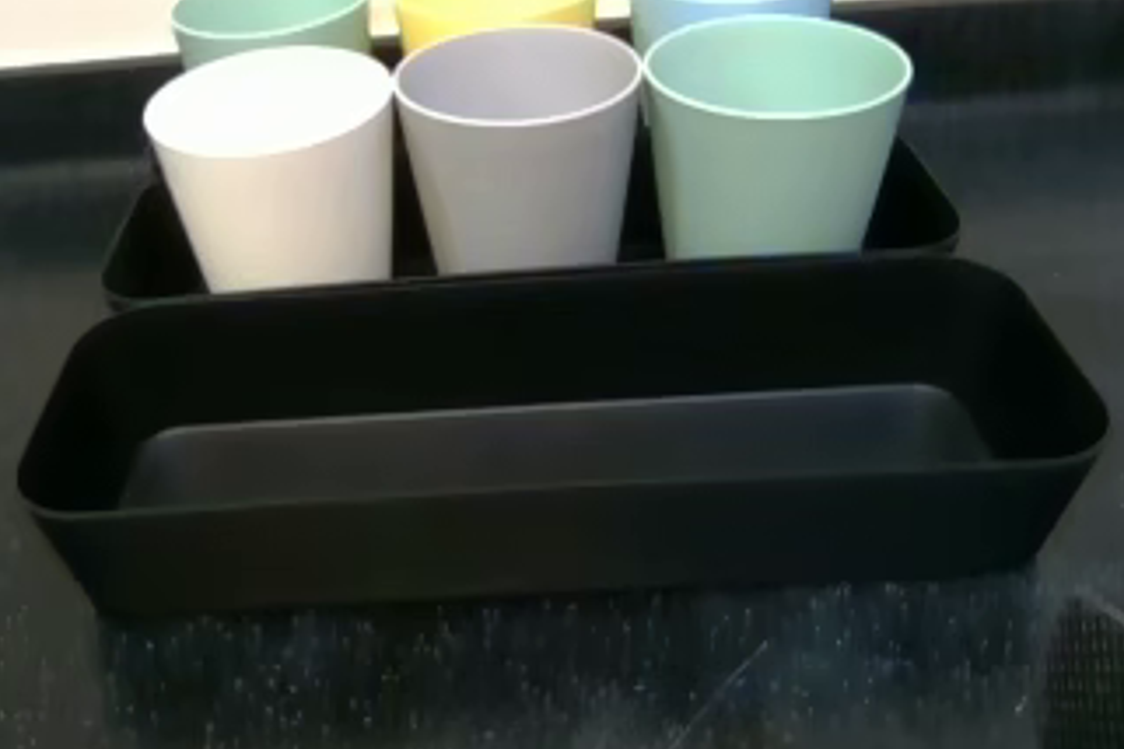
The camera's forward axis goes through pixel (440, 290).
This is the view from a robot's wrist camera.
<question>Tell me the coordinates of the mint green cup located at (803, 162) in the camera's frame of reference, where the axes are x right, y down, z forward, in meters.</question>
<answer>0.097, -0.034, 0.302</answer>
